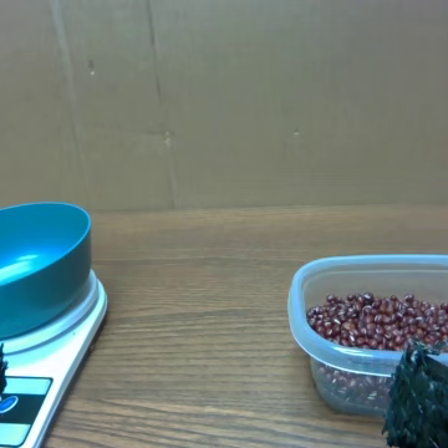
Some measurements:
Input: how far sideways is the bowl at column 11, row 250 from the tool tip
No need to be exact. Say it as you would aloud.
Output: Left: twenty-one centimetres
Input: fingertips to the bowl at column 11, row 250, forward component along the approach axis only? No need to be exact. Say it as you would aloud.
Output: Thirty-one centimetres
